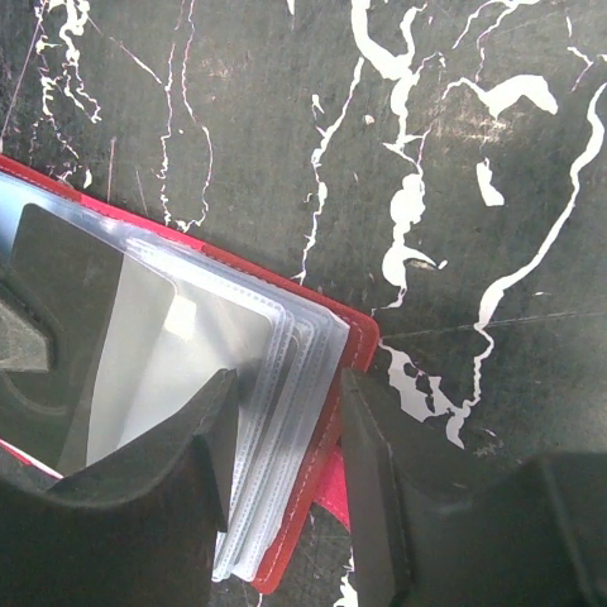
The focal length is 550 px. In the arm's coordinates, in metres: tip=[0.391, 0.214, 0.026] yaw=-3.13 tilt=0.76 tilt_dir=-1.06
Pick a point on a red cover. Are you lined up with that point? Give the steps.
Red cover: at (321, 481)
Spot straight below the gripper: (269, 374)
Error right in the image ≈ 0.011 m
Error up in the image ≈ -0.038 m
Image right, in the arm's axes = (cos(yaw), sin(yaw)) = (cos(-3.13), sin(-3.13)) = (-1.000, -0.012)
Image up, in the arm's axes = (-sin(yaw), cos(yaw)) = (0.012, -1.000)
Move = error right × image right + error up × image up = 0.011 × (-1.000, -0.012) + (-0.038) × (0.012, -1.000) = (-0.011, 0.038) m
Target = tip + move = (0.391, 0.214) + (-0.011, 0.038) = (0.380, 0.252) m
Length of the move = √((-0.011)² + 0.038²) = 0.040 m
Lined up (within 0.02 m)? 0.040 ≥ 0.02, so no
